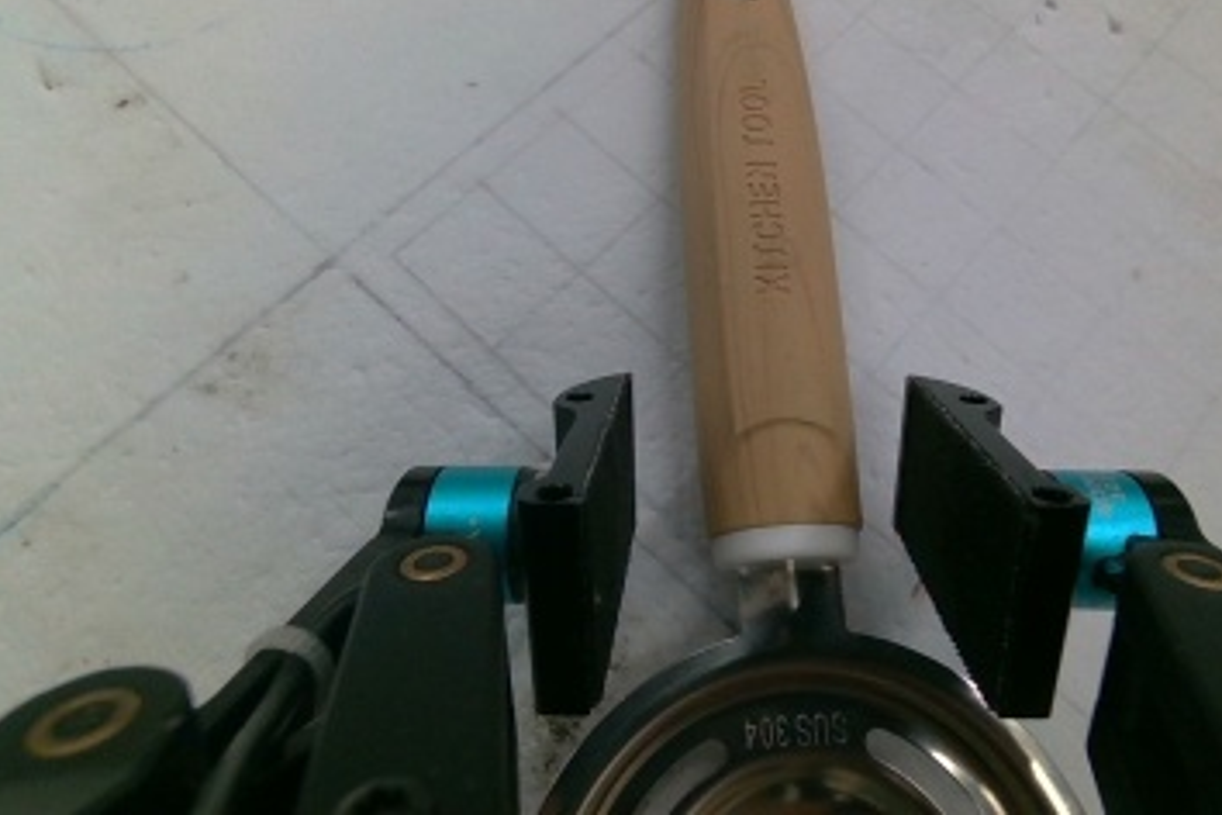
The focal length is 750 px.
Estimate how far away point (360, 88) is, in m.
0.132
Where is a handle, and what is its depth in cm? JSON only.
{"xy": [774, 419], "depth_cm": 10.0}
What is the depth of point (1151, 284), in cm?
13.5
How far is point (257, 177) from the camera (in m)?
0.124
